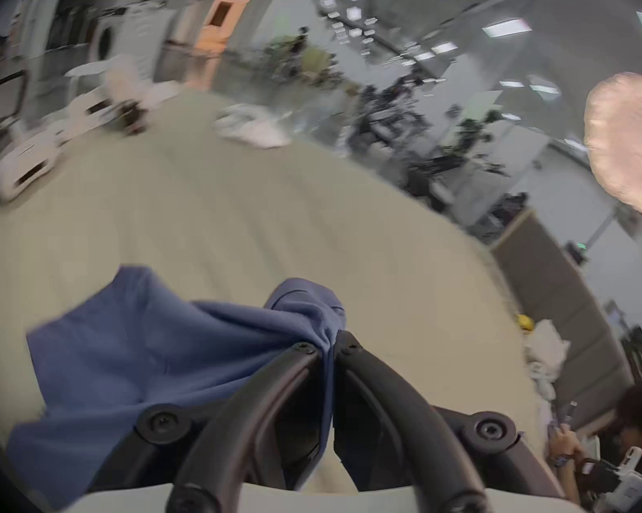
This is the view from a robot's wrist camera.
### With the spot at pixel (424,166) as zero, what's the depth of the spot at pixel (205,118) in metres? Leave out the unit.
-1.839

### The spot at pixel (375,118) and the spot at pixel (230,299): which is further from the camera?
spot at pixel (375,118)

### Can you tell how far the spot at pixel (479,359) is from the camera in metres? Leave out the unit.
0.454

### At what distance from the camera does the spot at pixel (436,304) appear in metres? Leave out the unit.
0.513

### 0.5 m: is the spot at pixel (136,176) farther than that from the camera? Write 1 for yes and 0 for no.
0

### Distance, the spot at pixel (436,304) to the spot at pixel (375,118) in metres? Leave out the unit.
3.900

